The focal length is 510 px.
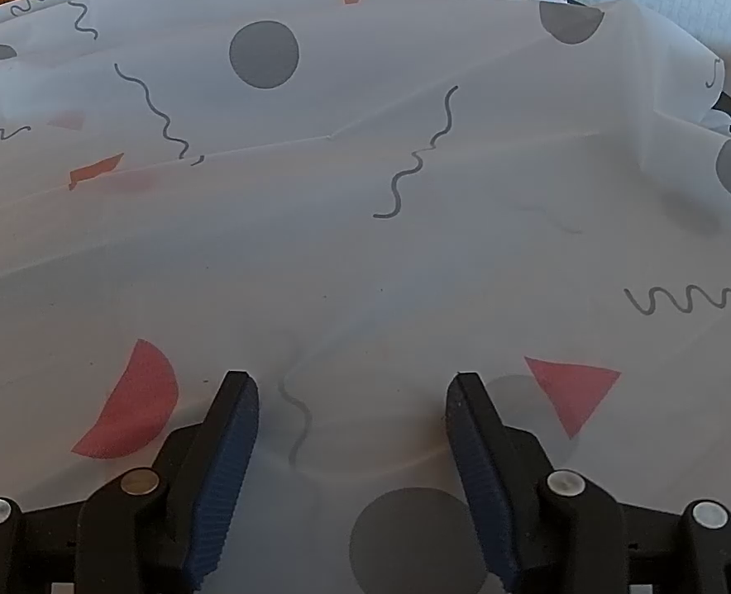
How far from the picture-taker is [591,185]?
0.186 meters

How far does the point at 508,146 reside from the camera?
195 mm

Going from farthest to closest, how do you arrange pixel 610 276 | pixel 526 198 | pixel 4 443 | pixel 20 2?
pixel 20 2, pixel 526 198, pixel 610 276, pixel 4 443

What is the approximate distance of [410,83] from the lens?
7.85 inches

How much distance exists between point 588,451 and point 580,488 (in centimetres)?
4.7

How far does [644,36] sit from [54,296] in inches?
10.02

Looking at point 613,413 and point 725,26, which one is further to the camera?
point 725,26

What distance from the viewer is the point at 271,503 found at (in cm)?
10.7

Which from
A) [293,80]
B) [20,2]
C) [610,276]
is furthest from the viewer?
[20,2]

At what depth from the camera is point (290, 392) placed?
0.417ft

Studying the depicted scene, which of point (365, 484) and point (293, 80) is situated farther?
point (293, 80)

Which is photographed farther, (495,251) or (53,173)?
(53,173)

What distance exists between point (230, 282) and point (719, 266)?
0.178 meters

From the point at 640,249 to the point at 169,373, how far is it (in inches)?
6.39

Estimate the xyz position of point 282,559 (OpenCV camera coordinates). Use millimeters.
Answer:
(-17, 57, 98)

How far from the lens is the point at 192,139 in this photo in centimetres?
20.2

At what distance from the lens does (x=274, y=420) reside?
0.121m

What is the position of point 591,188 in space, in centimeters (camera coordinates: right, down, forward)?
(9.1, -4.2, 18.6)

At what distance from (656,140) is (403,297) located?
141mm

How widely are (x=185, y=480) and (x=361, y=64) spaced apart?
0.177 meters

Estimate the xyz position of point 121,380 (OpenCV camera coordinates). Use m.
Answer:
(-0.065, 0.024, 0.125)

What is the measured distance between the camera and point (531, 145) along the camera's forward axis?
7.75 inches

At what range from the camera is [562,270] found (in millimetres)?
159
